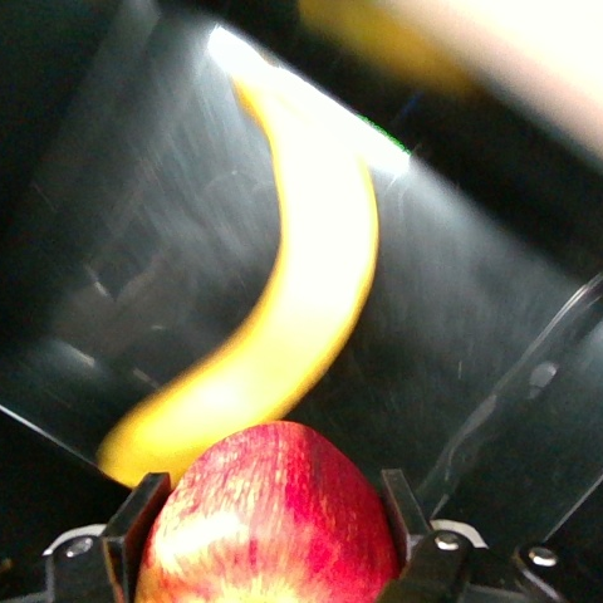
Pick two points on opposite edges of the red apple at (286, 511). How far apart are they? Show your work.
Physical span ≈ 5.9 cm
Endpoints: (160, 511), (383, 511)
Span in pixels = 383 - 160 = 223 px
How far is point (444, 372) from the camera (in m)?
0.233
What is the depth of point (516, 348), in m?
0.229
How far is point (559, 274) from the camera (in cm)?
22.0
